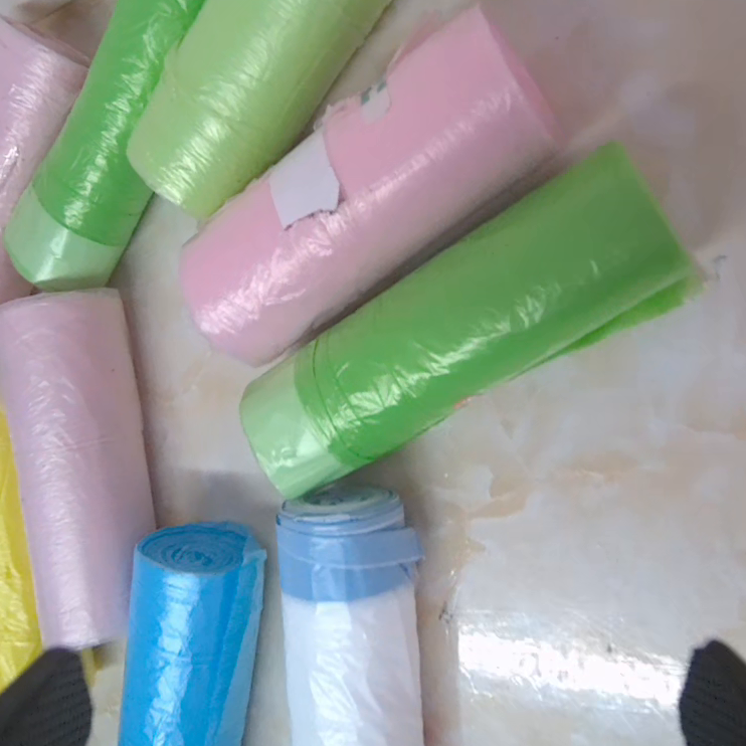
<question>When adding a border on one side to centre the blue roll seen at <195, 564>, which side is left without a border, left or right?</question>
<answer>right</answer>
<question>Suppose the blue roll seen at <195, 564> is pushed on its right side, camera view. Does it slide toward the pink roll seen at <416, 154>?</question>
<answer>no</answer>
